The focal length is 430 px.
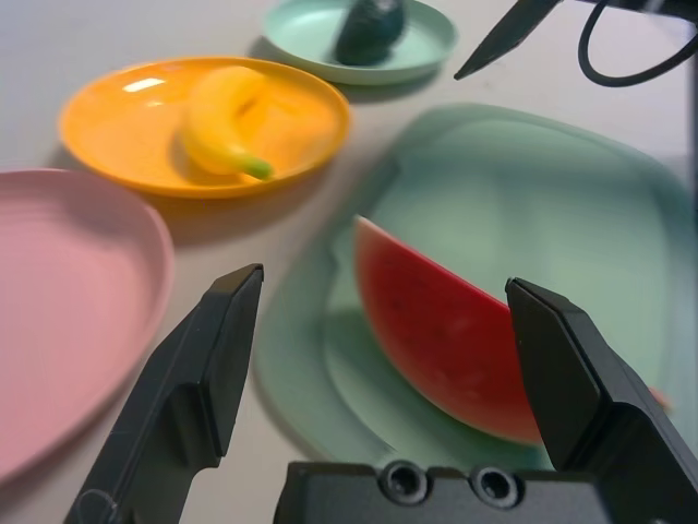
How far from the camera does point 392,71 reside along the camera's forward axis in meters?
0.356

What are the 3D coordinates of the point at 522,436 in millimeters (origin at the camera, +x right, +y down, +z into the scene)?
(61, 60, 151)

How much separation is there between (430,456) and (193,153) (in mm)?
218

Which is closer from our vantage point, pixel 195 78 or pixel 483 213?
pixel 483 213

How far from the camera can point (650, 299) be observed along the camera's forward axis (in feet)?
0.716

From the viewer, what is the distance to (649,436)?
0.073 m

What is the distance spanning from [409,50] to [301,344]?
0.330 metres

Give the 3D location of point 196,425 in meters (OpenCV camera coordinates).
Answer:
(-0.030, 0.031, 0.084)

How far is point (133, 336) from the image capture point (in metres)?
0.200

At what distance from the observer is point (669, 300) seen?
21.8 cm

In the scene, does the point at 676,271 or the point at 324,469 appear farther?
the point at 676,271

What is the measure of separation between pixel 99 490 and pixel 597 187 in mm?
310

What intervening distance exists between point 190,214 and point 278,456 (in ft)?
0.509

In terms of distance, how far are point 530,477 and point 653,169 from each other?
315 millimetres

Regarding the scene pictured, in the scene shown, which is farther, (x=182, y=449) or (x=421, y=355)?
(x=421, y=355)

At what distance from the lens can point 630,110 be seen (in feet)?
1.150

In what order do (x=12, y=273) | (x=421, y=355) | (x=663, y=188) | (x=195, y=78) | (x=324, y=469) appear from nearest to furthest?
(x=324, y=469), (x=421, y=355), (x=12, y=273), (x=663, y=188), (x=195, y=78)

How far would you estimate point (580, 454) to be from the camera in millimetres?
86

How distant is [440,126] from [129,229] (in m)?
0.229

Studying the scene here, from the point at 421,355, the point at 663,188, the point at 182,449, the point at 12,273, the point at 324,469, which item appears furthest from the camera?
the point at 663,188

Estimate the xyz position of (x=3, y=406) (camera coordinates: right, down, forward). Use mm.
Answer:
(-145, 60, 180)

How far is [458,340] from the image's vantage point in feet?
0.508

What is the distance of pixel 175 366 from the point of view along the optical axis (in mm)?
82
